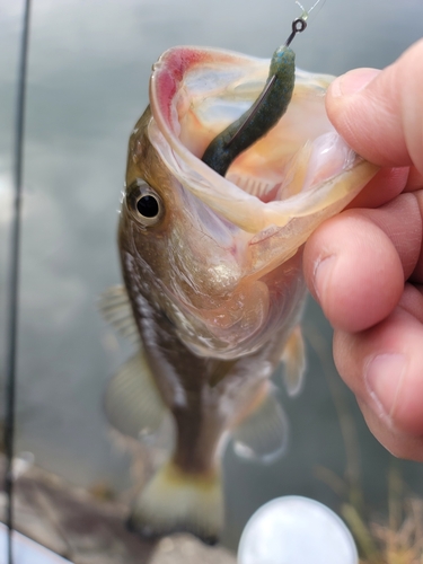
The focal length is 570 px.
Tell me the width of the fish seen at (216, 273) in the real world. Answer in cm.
4.9
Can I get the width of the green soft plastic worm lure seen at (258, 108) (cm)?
0.7
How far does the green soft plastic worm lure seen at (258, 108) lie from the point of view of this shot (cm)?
12.7
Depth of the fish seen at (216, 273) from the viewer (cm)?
14.2
